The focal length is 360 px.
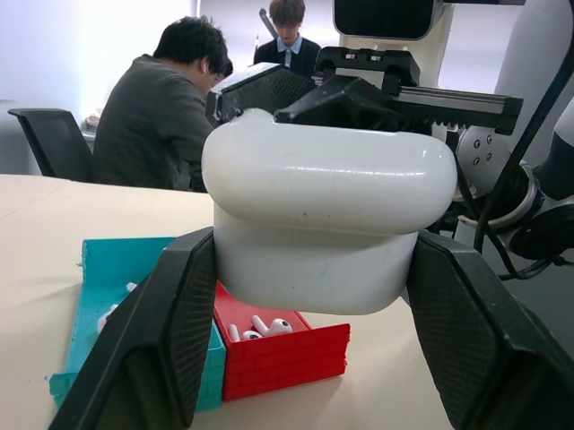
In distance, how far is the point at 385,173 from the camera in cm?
7.1

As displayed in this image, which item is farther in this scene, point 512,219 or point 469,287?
point 512,219

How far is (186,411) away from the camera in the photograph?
6.9cm

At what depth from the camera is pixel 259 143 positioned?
0.075 meters

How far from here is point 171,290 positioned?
0.066 m

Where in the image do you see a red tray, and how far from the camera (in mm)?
(279,345), 201 mm

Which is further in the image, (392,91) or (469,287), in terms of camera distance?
(392,91)

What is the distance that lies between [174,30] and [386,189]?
3.519 ft

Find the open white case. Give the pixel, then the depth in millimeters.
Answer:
(327,211), 72 millimeters

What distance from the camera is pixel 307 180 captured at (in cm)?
7.1

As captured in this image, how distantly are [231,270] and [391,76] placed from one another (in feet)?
0.327

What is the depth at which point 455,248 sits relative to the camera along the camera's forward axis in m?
0.079

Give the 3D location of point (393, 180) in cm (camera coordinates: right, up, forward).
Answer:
(2.1, 0.7, 7.0)

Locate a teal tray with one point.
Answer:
[108, 286]

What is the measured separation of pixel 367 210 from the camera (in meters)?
0.071

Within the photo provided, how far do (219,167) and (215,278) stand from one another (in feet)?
0.111

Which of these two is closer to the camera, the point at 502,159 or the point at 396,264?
the point at 396,264

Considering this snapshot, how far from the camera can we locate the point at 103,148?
0.935 metres

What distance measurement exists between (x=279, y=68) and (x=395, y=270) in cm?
8.5

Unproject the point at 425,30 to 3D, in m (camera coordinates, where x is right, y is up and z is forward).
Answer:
(0.052, 0.070, 0.129)
